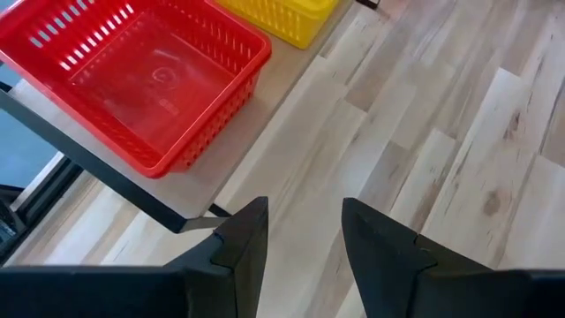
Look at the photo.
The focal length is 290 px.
(1) is the yellow basket @ (293, 18) too far away for the fingertips if they can only reach 0.072 meters?
A. No
B. Yes
Solution: B.
(2) Which sideways direction is away from the red basket @ (146, 65) for the gripper, left or right?
A. left
B. right
Solution: B.
(3) Does pushing the gripper 0.3 meters ahead make its fingertips undershoot the red basket @ (146, 65)?
A. Yes
B. No
Solution: B.
